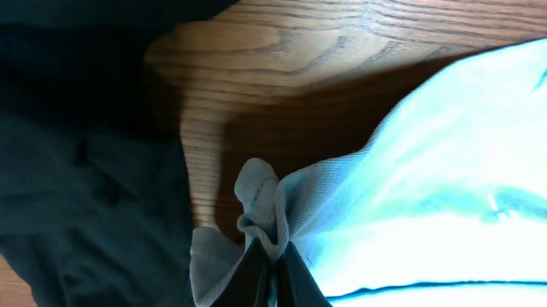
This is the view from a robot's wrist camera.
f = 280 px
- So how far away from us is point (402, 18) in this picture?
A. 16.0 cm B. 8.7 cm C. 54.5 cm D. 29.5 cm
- A
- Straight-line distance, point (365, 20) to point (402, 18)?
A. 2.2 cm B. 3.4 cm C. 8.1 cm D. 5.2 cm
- A
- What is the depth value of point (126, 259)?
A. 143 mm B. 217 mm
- B
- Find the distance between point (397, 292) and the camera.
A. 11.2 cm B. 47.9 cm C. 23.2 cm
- C
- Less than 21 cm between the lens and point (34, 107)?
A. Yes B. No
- A
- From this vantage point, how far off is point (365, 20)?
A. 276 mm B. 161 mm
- B
